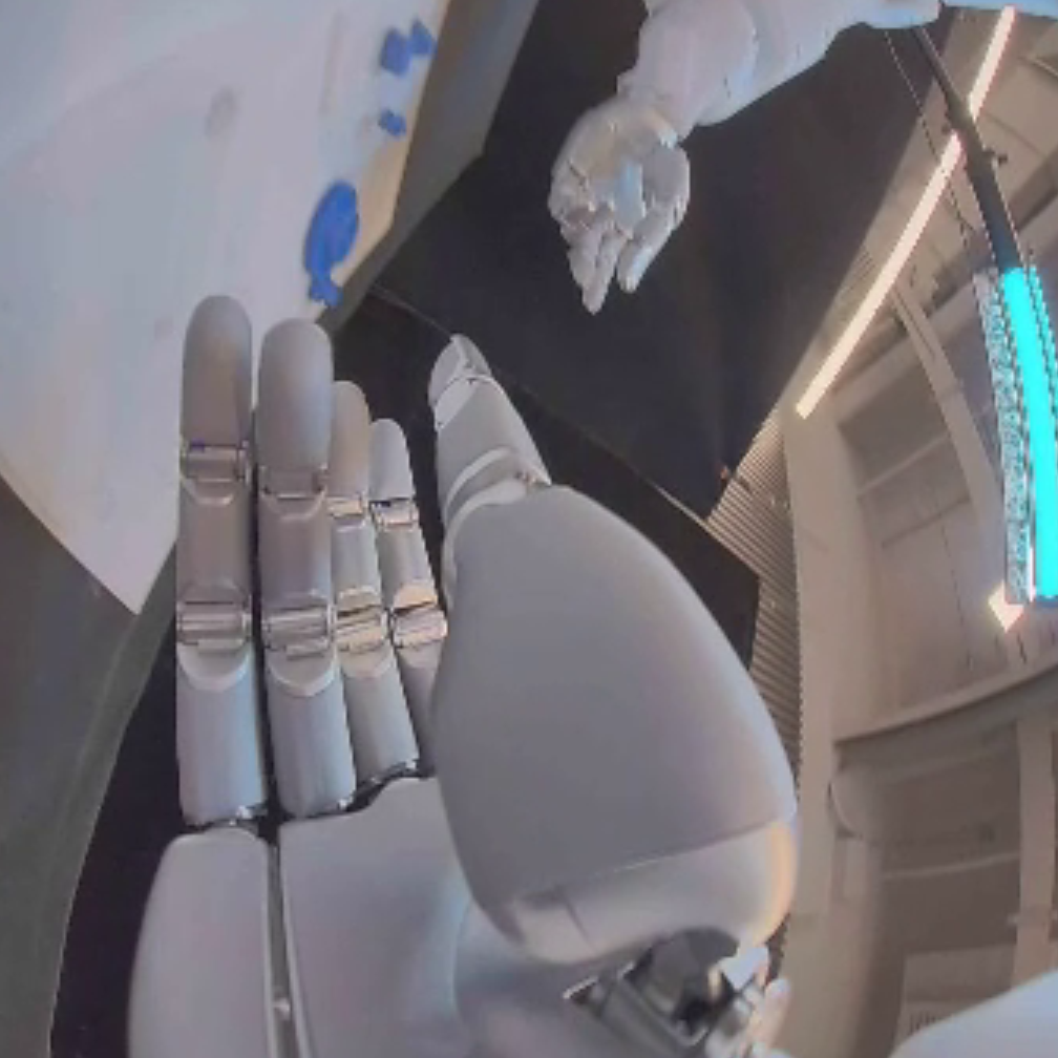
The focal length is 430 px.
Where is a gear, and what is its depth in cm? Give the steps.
Location: (329, 244)
Opposite edges: (312, 297), (347, 183)
Apparent size = √((347 − 312)² + (297 − 183)²) = 119 px
Real size ≈ 7.6 cm
Depth = focal length × real size ÷ apparent size = 430 × 7.6 ÷ 119 = 27.5 cm
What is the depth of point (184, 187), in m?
0.126
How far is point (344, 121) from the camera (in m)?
0.220
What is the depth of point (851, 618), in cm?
179.4
